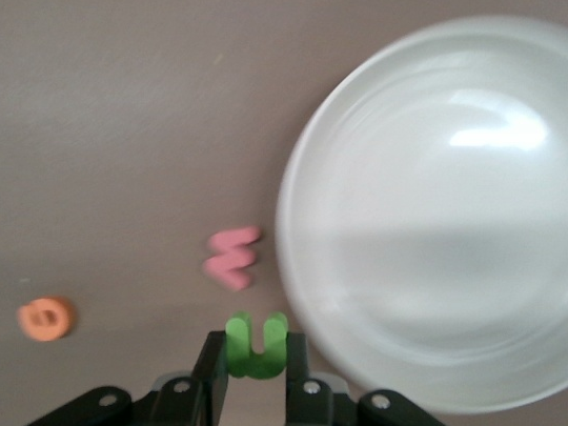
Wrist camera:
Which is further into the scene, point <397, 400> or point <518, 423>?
point <518, 423>

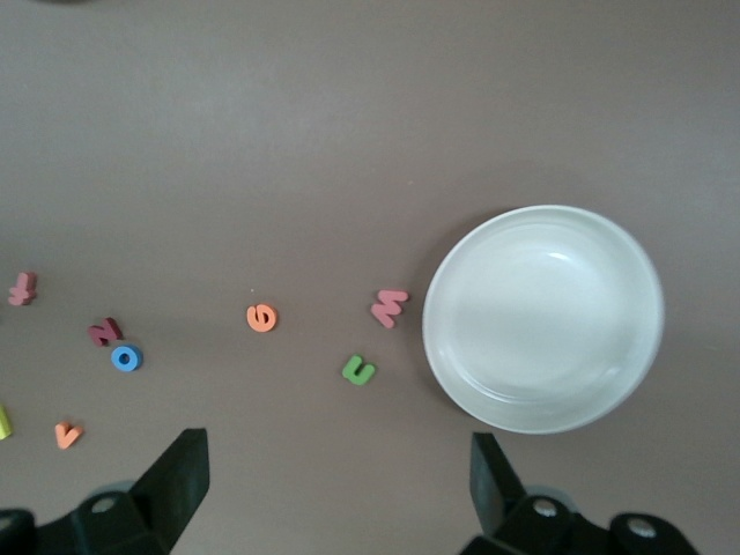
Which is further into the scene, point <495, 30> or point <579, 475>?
point <579, 475>

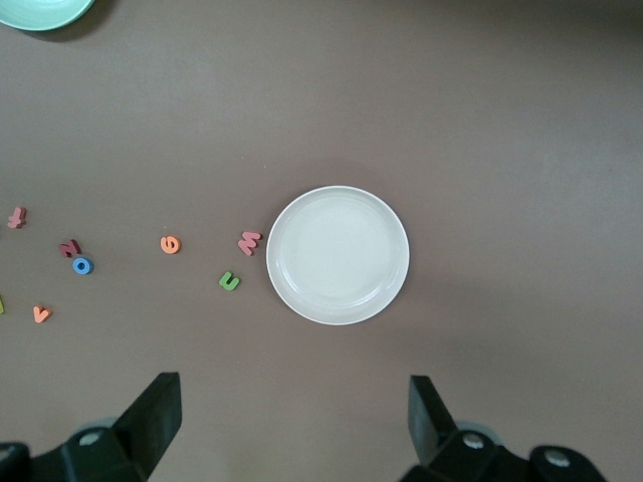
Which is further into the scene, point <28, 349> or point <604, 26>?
point <28, 349>

